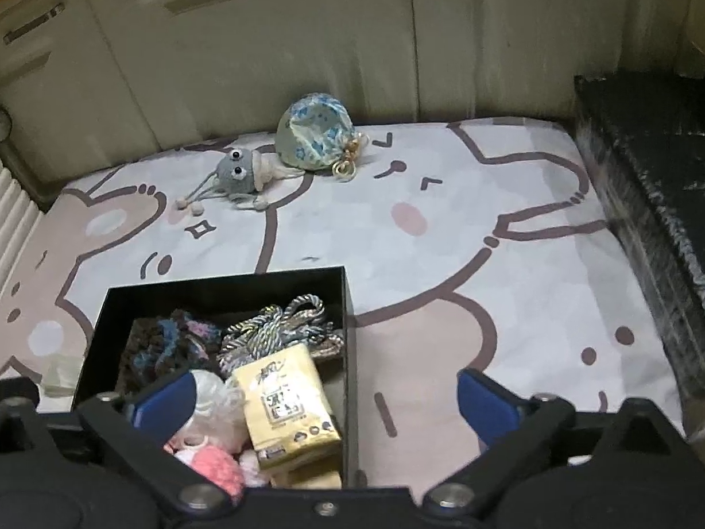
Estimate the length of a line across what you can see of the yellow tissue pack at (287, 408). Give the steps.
True size ≈ 5.1 cm
Edges: (246, 423), (325, 396)
Size in the image = √((325 − 246)² + (423 − 396)²) = 83 px
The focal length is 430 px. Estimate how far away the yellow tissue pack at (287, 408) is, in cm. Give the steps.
Depth = focal length × true size / size in the image = 430 × 5.1 / 83 = 26.4 cm
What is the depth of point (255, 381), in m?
0.26
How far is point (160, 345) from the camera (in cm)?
29.0
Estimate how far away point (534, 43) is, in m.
0.39
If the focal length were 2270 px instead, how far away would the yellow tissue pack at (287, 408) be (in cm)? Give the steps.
Depth = focal length × true size / size in the image = 2270 × 5.1 / 83 = 139.5 cm
